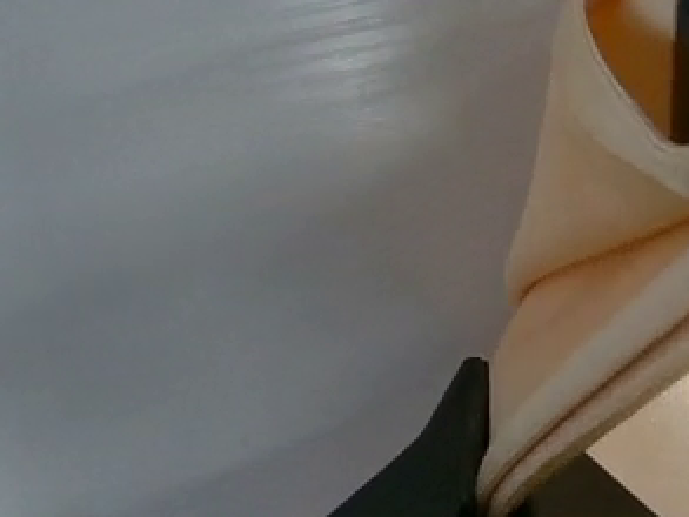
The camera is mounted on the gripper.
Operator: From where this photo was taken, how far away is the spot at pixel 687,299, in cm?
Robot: 8.1 centimetres
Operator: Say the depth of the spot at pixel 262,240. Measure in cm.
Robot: 14.5 centimetres
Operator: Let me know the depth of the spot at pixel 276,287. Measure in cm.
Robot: 14.7 centimetres
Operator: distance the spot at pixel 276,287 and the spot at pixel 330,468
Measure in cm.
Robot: 3.3 centimetres
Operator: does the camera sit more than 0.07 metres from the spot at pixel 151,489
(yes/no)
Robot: Yes
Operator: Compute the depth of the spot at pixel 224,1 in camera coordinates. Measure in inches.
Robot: 5.4 inches
